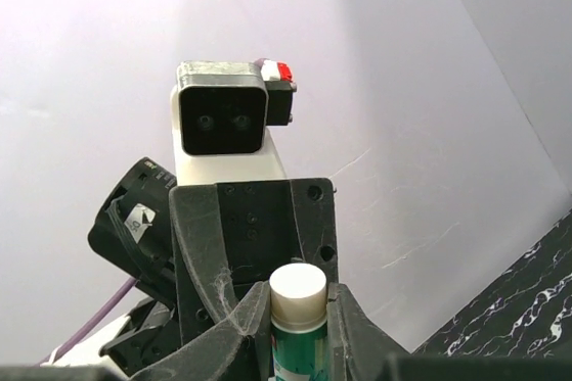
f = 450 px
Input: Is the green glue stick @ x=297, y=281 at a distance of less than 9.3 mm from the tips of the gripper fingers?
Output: No
